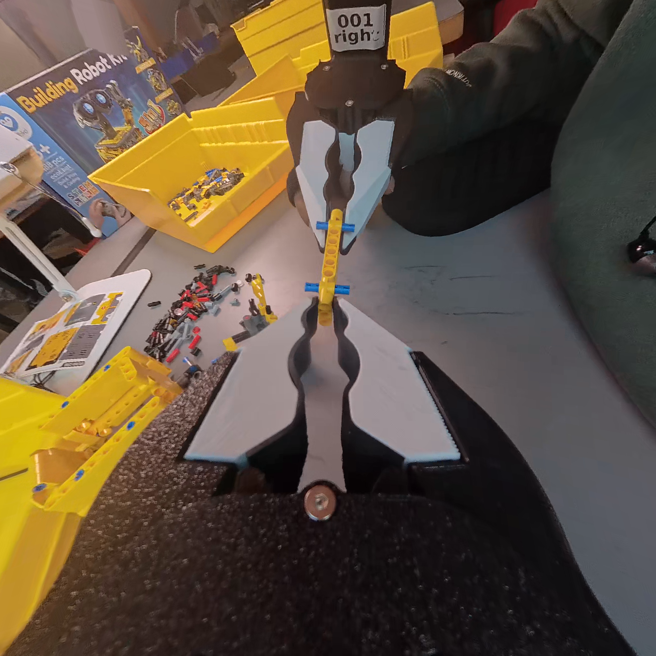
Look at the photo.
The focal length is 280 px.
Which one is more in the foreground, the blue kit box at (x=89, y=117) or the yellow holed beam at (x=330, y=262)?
yellow holed beam
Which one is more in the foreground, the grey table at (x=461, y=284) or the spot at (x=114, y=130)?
grey table at (x=461, y=284)
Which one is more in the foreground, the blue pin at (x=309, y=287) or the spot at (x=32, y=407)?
blue pin at (x=309, y=287)
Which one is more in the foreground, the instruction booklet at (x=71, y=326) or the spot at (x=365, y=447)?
spot at (x=365, y=447)
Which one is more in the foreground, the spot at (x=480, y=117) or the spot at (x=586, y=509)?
spot at (x=586, y=509)
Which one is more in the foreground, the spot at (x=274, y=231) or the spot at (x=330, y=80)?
spot at (x=330, y=80)
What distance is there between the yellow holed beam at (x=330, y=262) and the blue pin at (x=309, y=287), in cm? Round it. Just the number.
2
